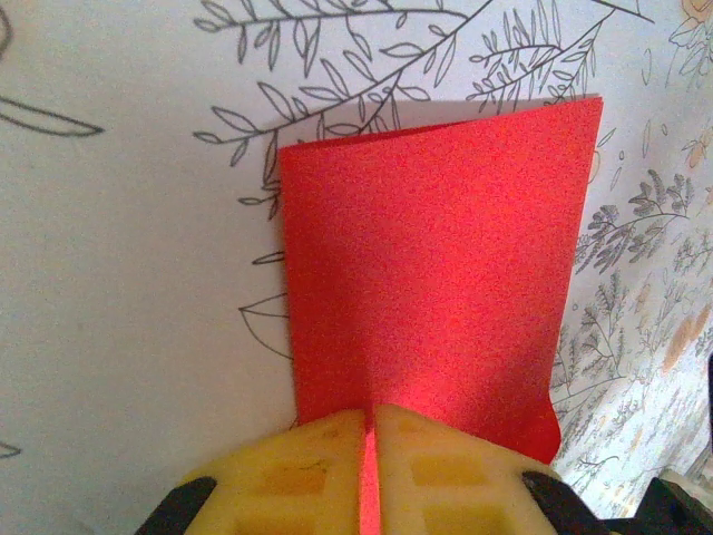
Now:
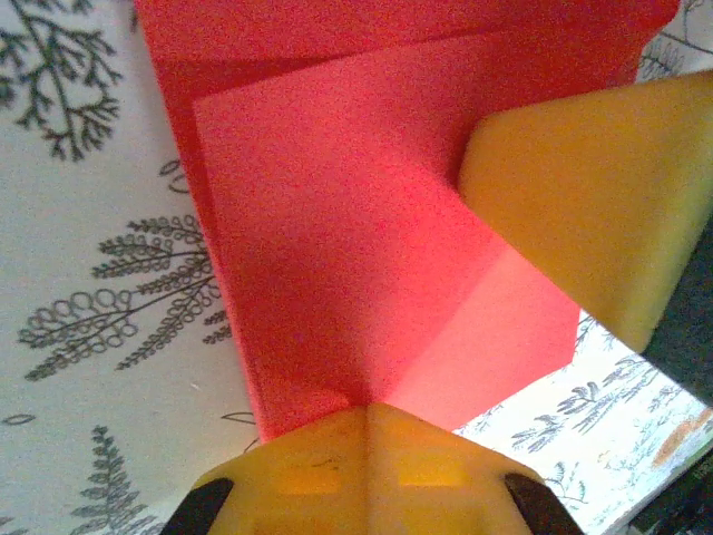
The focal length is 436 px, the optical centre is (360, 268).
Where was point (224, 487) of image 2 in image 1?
on the gripper
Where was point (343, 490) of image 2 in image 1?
on the gripper
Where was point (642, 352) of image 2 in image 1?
moved
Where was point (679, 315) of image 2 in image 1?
out of view
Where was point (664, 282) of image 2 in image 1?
out of view
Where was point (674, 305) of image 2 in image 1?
out of view
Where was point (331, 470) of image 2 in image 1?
on the gripper
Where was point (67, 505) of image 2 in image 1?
out of view
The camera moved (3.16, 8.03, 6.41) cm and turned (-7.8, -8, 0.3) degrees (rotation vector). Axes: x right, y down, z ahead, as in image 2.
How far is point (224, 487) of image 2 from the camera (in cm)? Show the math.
Match in image 1: it moves with the camera, so can't triangulate
Depth ≈ 6.1 cm
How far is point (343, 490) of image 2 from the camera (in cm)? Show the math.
Match in image 1: it moves with the camera, so can't triangulate
Depth ≈ 6.0 cm
